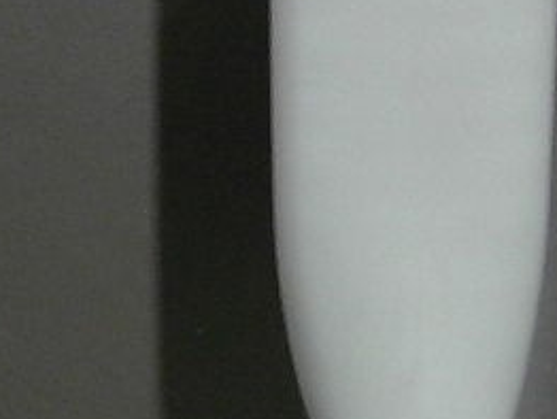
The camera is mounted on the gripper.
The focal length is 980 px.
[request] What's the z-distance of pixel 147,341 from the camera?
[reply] Approximately 22.5 centimeters
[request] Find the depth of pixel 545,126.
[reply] Approximately 13.4 centimeters
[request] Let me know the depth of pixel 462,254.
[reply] Approximately 12.7 centimeters
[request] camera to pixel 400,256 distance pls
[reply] Approximately 12.6 centimeters
